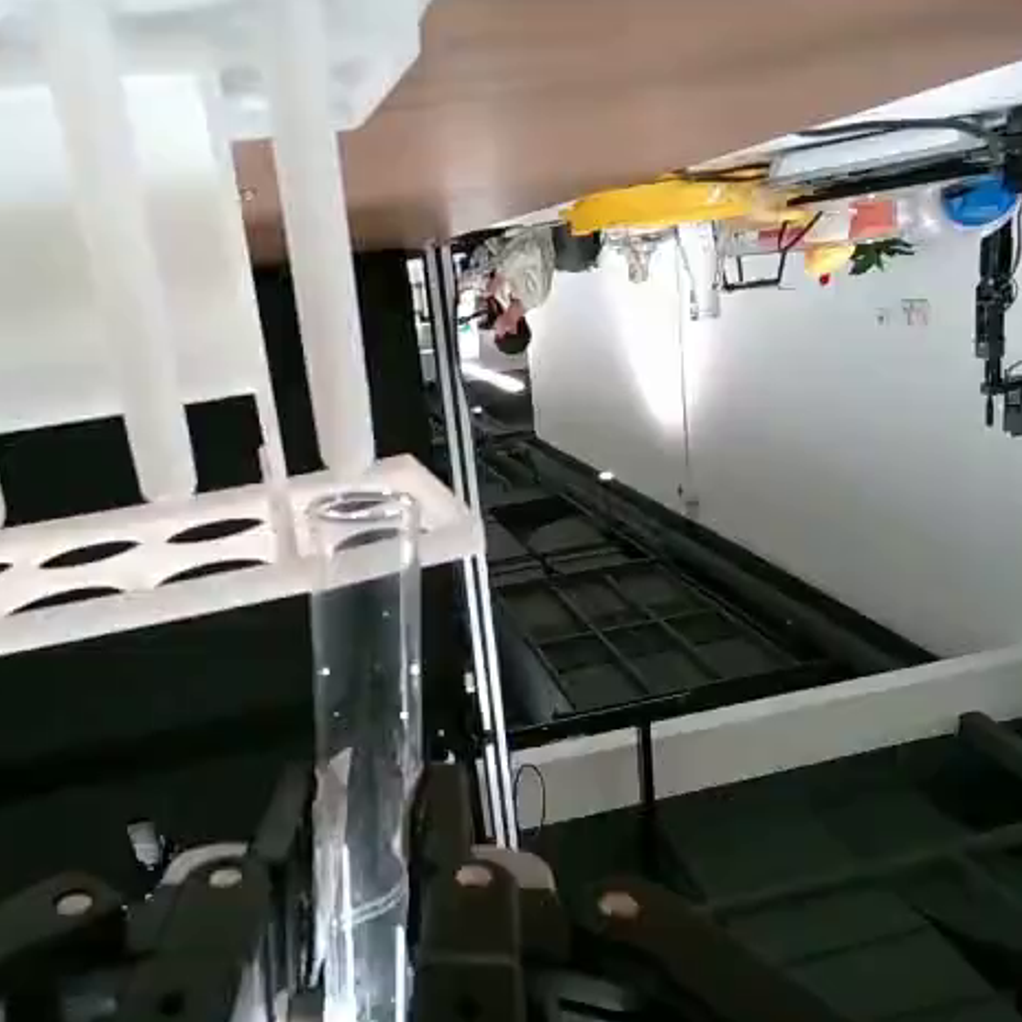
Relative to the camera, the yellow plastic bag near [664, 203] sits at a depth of 72.4 cm.
